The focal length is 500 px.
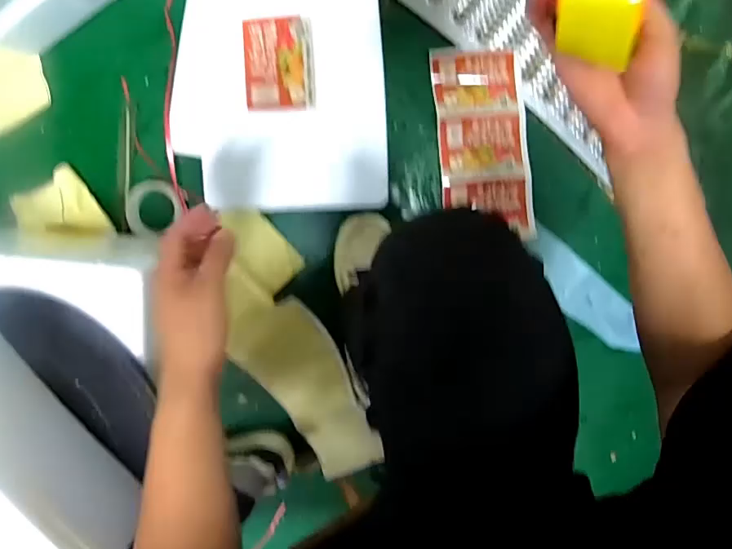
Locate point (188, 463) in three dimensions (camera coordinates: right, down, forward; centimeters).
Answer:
(-12.8, 15.1, 35.2)

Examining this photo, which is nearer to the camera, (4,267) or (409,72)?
(4,267)

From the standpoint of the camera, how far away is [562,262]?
2.682 feet

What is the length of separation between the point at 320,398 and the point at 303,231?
265 mm

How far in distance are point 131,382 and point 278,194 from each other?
1.062 ft

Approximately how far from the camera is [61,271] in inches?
19.94

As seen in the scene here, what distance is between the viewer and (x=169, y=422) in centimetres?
35.8

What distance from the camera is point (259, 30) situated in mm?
597

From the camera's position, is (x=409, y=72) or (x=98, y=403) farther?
(x=409, y=72)

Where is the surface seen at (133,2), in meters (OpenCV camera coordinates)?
(-0.361, -0.439, 0.659)

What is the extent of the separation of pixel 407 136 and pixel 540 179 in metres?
0.236

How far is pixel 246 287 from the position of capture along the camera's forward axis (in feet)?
2.371

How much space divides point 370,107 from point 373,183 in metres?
0.106

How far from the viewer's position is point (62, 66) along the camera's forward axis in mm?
678

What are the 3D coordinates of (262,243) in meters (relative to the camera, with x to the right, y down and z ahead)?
(-0.157, -0.047, 0.755)

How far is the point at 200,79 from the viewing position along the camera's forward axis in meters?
0.626

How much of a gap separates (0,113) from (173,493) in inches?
29.26

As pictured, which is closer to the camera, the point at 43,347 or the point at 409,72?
the point at 43,347

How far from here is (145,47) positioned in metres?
0.682

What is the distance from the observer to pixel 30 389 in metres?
0.481

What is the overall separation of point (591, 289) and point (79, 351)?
31.04 inches
